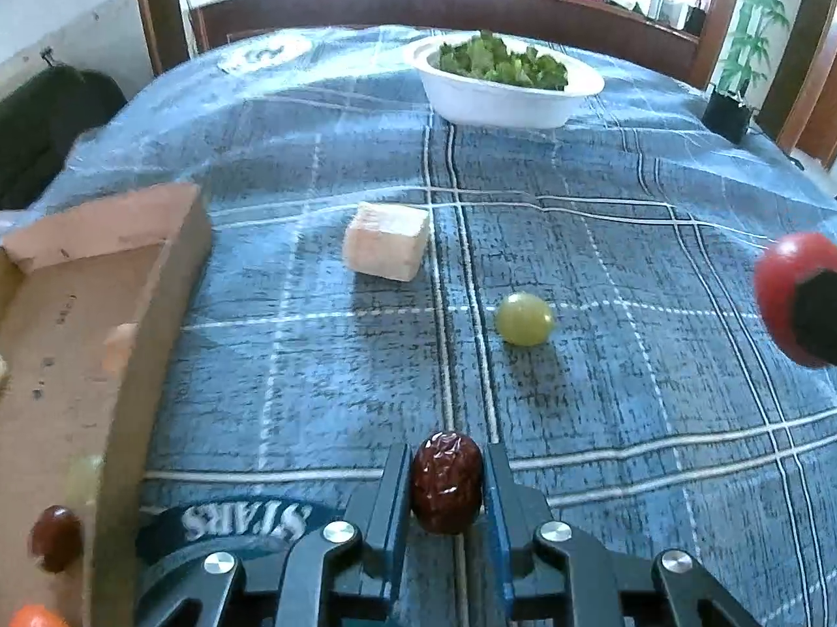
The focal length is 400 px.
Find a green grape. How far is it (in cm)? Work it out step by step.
Pixel: (524, 319)
Endpoints: (494, 319), (553, 319)
Span in pixels = 553 − 494 = 59 px
Actual span ≈ 2.3 cm
Depth = focal length × actual span ÷ span in pixels = 400 × 2.3 ÷ 59 = 15.6 cm
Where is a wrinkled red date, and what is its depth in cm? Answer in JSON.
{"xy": [447, 483], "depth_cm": 10.7}
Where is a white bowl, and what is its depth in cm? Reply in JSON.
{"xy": [504, 100], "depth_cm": 21.4}
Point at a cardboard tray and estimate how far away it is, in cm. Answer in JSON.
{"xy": [184, 250], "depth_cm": 15.0}
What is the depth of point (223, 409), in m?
0.135
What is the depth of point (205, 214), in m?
0.168
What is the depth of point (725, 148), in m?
0.314
